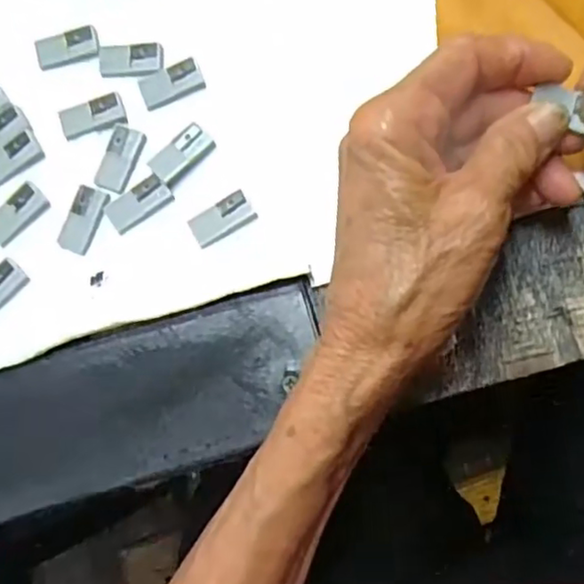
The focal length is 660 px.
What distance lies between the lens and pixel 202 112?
0.927 ft

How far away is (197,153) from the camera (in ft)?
0.917

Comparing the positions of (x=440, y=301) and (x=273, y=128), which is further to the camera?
(x=273, y=128)

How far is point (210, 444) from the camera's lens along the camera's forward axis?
0.251 meters

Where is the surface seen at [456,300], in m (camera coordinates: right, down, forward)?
(0.049, 0.003, 0.192)

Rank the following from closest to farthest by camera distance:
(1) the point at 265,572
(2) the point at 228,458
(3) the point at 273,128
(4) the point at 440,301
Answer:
(4) the point at 440,301
(1) the point at 265,572
(2) the point at 228,458
(3) the point at 273,128

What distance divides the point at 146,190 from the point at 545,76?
0.161m

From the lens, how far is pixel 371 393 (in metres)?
0.197

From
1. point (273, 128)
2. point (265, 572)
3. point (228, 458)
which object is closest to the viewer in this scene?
point (265, 572)

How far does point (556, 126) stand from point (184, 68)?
0.515ft

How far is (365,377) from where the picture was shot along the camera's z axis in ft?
0.646

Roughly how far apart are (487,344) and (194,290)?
0.119m

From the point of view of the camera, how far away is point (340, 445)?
0.665 feet

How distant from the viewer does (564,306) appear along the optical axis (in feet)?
0.837

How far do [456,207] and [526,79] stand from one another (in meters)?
0.061

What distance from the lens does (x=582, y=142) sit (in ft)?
0.746

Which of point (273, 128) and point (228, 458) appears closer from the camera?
point (228, 458)

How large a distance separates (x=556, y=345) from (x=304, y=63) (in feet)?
0.517

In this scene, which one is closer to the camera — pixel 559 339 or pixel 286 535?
pixel 286 535

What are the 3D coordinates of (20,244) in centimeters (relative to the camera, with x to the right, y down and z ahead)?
(-11.5, -2.0, 28.4)

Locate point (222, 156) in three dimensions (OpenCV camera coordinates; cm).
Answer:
(-2.9, -5.7, 27.9)

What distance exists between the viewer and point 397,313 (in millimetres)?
190

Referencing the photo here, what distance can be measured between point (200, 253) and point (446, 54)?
125mm
